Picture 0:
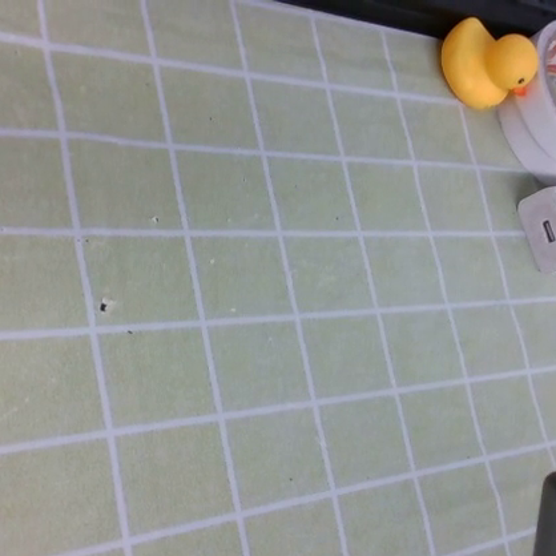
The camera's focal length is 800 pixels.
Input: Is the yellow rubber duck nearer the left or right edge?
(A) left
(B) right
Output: B
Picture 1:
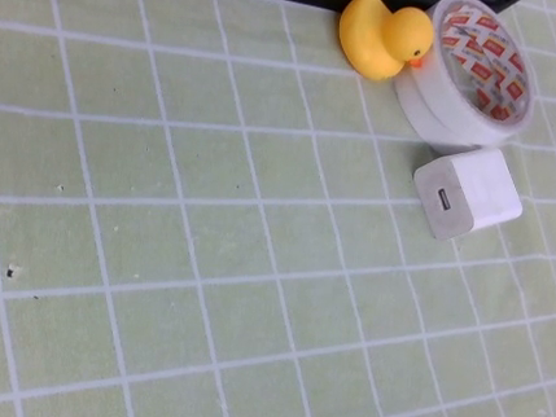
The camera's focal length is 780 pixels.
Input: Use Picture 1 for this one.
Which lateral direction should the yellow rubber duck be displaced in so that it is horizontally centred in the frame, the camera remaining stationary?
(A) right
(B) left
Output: B
